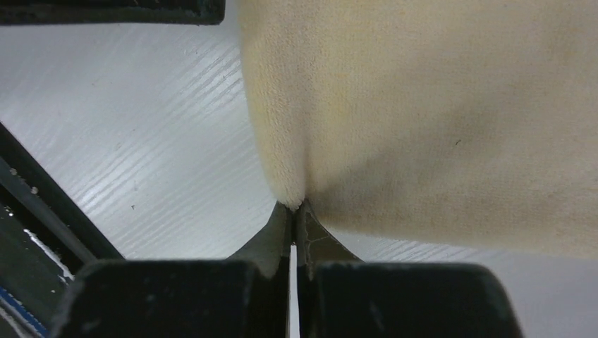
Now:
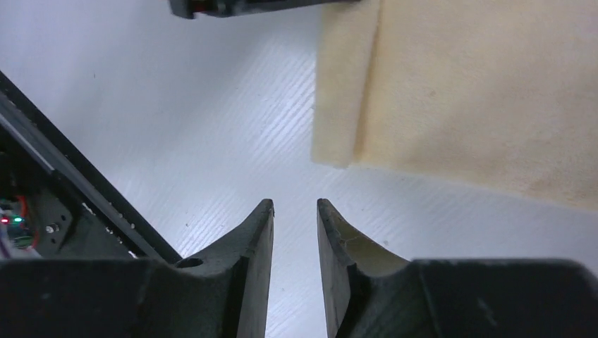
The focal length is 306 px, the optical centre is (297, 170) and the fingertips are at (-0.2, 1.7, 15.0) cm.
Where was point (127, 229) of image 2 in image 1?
[24, 195]
